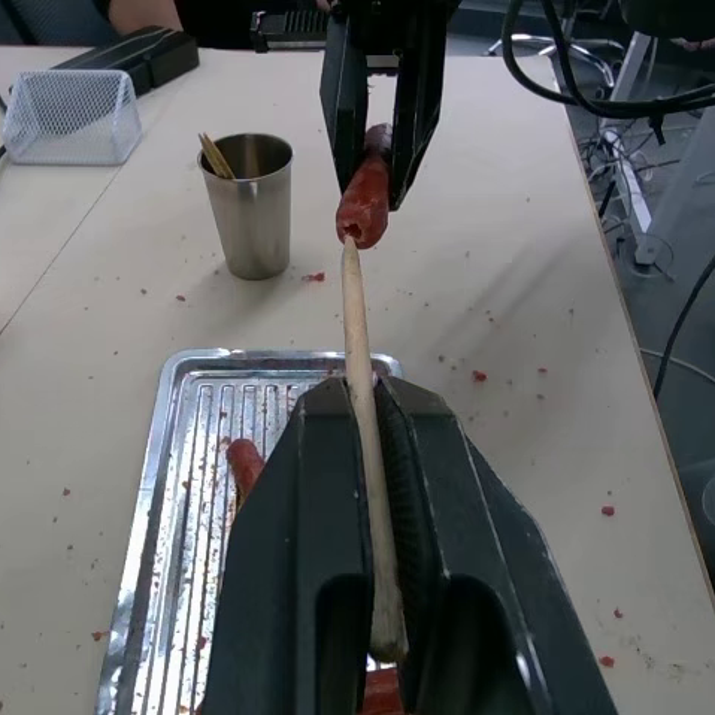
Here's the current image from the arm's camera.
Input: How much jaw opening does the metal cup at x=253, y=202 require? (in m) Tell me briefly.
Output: 0.050 meters wide.
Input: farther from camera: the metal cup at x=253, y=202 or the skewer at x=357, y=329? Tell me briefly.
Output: The metal cup.
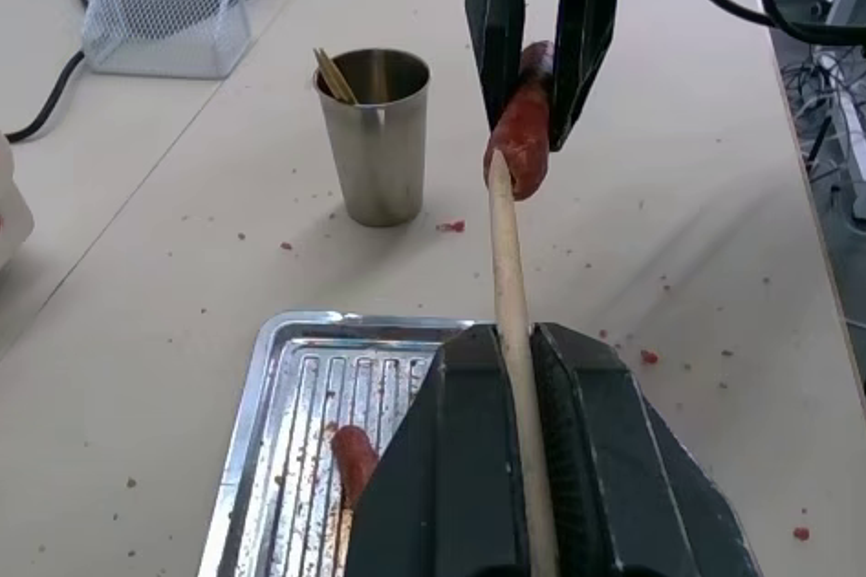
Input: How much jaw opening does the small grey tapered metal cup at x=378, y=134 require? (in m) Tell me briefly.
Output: 0.050 meters wide.
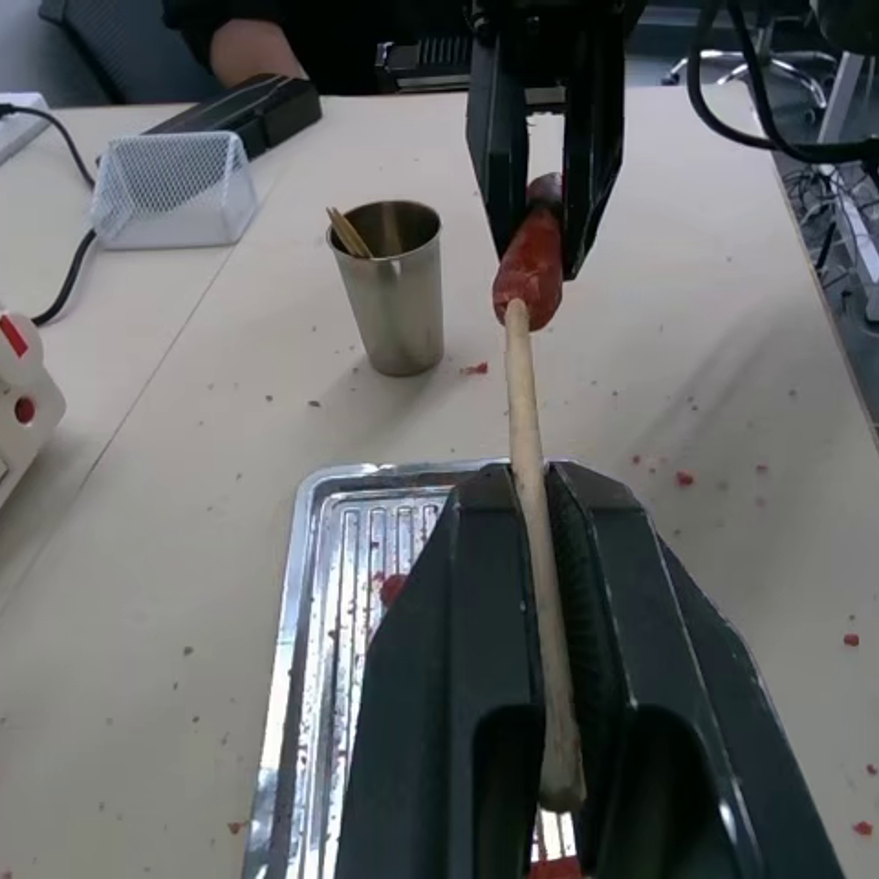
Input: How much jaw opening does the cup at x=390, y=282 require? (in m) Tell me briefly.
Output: 0.050 meters wide.
